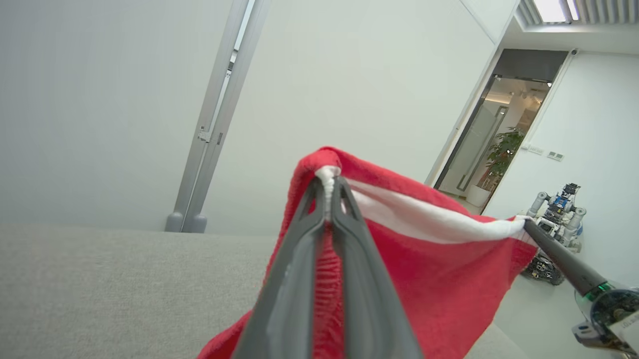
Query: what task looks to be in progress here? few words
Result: two-arm handling of fabric, maybe folding or spreading it
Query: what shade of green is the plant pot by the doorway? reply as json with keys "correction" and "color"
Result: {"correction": "the pot isn't green, only the plant's leaves are", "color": "white"}
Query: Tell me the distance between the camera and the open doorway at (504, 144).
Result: Depth: 3478 mm.
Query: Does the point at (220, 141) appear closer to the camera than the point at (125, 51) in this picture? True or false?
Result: false
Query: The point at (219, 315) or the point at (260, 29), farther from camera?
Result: The point at (260, 29), it's more distant.
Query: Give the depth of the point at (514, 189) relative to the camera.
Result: Close to 3089 mm.
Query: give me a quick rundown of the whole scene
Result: A gripper in the foreground pinches a piece of red fabric with a white stripe, and a second arm on the right holds another part of it. Below is a plain grey surface, with pale wall panels behind. On the right there's a doorway with a potted plant beyond it and some robotic-looking hardware near the wall.
